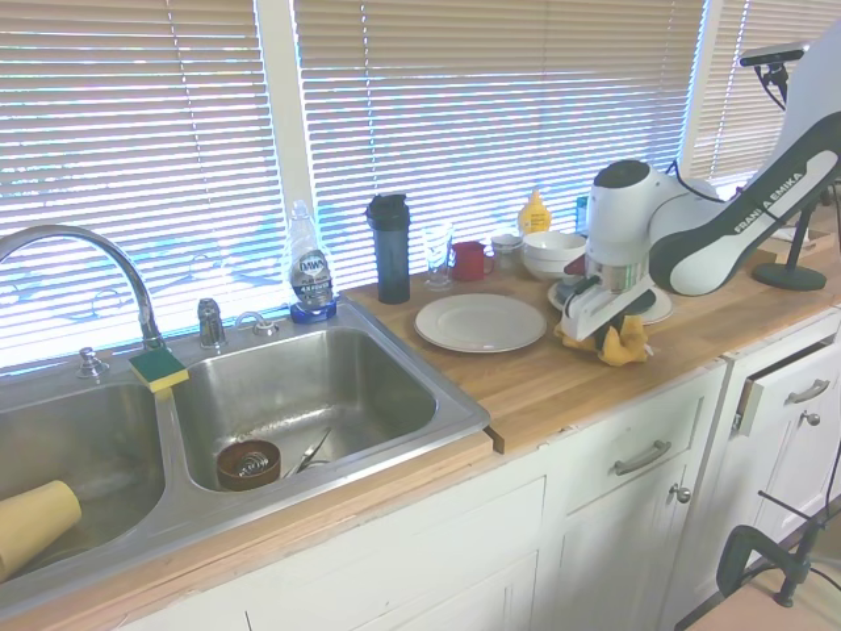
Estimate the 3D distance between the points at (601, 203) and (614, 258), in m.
0.090
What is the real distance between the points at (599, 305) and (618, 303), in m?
0.045
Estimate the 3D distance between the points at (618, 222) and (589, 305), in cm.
13.8
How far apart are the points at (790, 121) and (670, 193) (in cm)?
15.4
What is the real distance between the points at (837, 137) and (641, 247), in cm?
25.6
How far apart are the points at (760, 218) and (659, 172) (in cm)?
14.8
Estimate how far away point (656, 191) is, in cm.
68.1
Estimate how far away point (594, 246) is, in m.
0.755
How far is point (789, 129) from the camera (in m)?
0.549
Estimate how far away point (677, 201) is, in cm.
67.9
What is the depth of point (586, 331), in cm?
81.9
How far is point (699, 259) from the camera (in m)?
0.617
